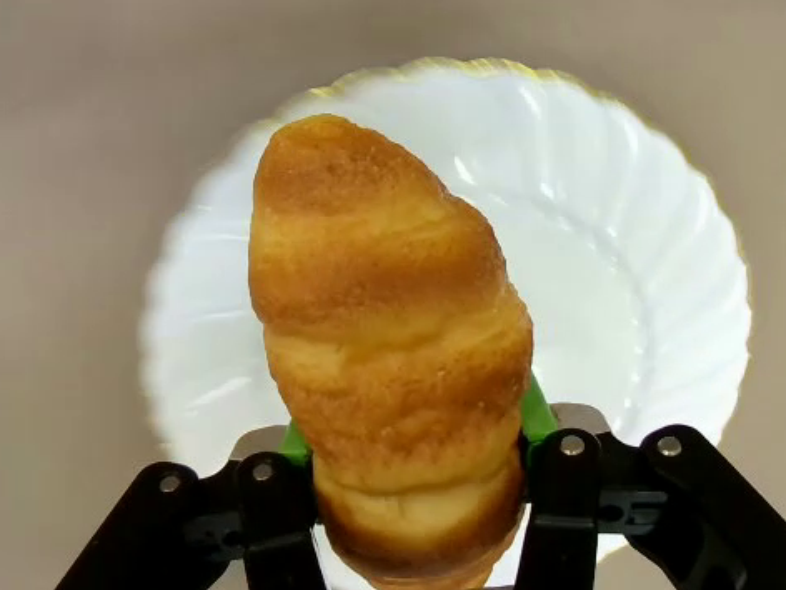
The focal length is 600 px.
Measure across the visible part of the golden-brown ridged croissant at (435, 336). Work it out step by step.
Physical size ≈ 4.8 cm
Edges: (280, 391), (523, 306)
Size in the image = √((523 - 280)² + (391 - 306)²) = 257 px
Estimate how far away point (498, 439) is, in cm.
10.3
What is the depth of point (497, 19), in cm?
16.7
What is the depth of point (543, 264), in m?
0.182
